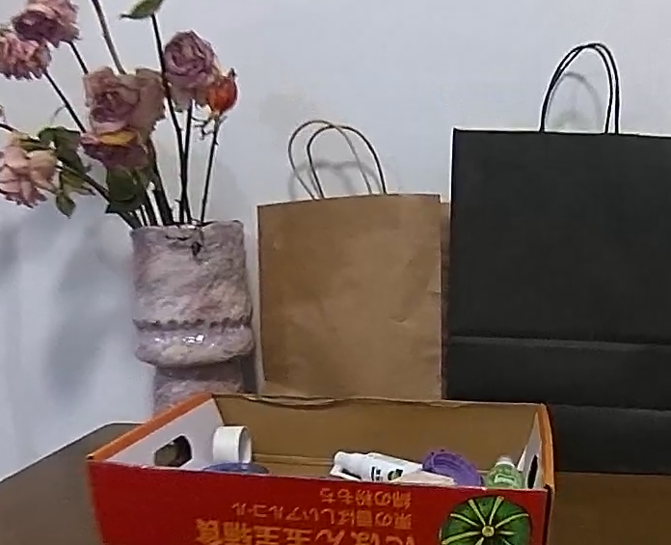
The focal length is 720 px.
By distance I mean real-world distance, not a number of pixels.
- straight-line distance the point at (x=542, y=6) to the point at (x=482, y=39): 3.1 inches
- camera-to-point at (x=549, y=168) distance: 26.0 inches
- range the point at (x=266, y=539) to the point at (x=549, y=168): 16.8 inches
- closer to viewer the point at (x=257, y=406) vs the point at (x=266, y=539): the point at (x=266, y=539)
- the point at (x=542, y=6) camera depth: 29.5 inches
